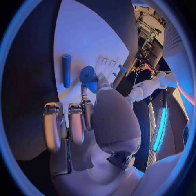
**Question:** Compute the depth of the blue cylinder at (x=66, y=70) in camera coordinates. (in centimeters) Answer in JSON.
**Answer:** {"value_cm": 7.5}

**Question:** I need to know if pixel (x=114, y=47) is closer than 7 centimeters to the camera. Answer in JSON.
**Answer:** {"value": false}

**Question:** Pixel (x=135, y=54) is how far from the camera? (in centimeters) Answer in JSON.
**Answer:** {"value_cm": 42.1}

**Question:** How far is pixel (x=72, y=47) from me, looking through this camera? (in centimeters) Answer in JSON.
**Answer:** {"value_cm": 7.0}

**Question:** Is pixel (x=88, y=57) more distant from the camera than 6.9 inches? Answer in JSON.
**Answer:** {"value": false}

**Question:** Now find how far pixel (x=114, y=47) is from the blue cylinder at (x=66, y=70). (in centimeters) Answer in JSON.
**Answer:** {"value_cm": 16.0}

